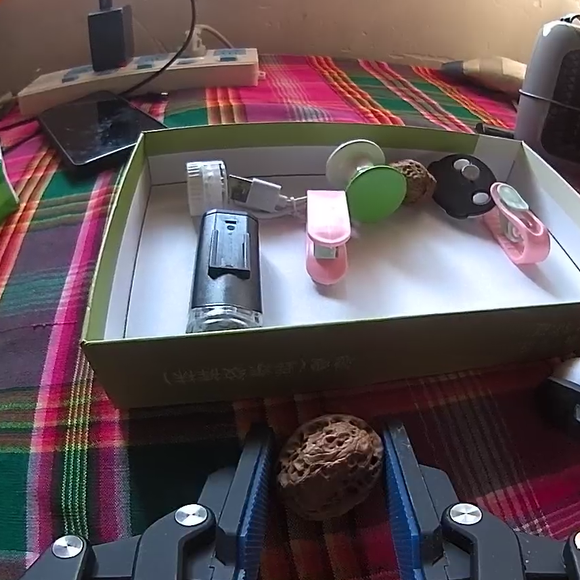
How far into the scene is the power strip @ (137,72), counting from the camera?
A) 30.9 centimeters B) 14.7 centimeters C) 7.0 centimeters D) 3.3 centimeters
A) 30.9 centimeters
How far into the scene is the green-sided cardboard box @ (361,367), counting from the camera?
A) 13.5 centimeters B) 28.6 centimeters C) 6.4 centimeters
A) 13.5 centimeters
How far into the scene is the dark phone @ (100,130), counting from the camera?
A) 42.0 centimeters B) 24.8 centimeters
B) 24.8 centimeters
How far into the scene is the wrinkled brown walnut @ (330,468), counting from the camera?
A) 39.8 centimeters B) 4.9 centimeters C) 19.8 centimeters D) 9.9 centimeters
D) 9.9 centimeters
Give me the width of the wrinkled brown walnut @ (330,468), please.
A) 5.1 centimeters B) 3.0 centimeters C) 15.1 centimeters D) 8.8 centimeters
B) 3.0 centimeters
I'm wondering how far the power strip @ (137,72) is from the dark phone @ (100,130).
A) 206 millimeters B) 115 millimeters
B) 115 millimeters
